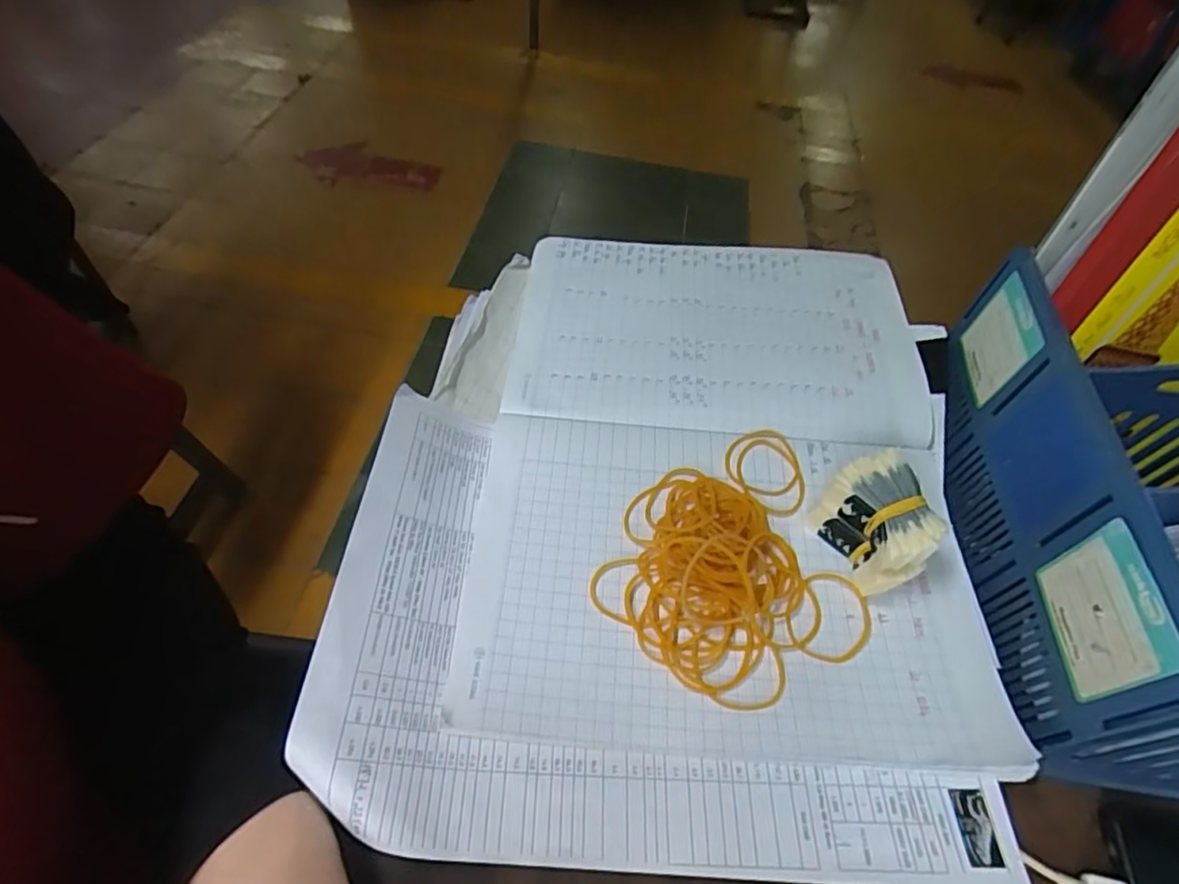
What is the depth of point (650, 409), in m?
0.334
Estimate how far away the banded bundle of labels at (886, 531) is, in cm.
29.7
